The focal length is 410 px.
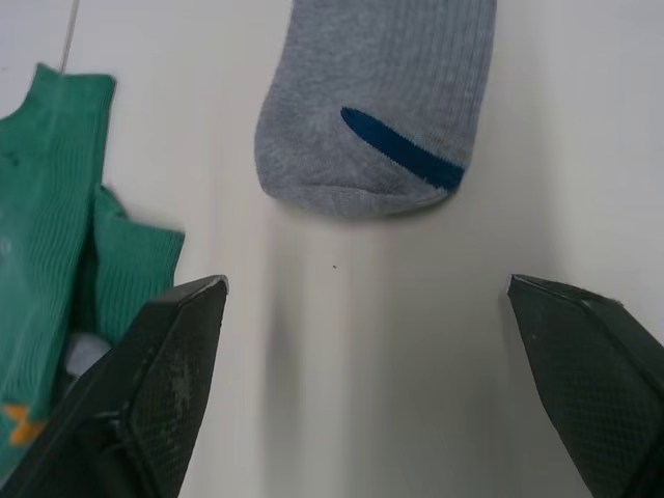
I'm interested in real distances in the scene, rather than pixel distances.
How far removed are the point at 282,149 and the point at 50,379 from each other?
153mm

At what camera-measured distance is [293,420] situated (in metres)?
0.15

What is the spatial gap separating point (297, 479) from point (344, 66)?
145 millimetres

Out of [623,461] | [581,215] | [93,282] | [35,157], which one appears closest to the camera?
[623,461]

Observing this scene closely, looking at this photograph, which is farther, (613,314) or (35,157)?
(35,157)

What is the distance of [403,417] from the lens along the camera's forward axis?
13.2 centimetres

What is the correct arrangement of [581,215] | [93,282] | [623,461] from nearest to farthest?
[623,461] → [581,215] → [93,282]

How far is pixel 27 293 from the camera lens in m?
0.22

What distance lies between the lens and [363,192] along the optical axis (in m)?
0.12

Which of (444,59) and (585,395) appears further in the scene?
(444,59)

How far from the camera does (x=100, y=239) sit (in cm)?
20.6

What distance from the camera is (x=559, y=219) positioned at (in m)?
0.12

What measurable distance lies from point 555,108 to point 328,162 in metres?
0.07

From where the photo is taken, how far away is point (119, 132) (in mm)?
239

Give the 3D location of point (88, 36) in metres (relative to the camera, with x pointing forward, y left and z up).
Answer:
(0.282, 0.169, 0.143)

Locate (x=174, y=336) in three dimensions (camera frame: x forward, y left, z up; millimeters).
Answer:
(68, 26, -15)

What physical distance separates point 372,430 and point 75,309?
0.502ft

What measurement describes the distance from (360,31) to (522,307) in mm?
108

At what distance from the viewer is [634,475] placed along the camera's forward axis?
2.33 inches

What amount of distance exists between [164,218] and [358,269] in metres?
0.11

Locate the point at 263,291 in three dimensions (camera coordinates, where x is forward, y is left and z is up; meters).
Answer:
(0.166, 0.028, -0.019)

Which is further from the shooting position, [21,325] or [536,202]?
[21,325]

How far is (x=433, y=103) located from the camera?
12.8cm
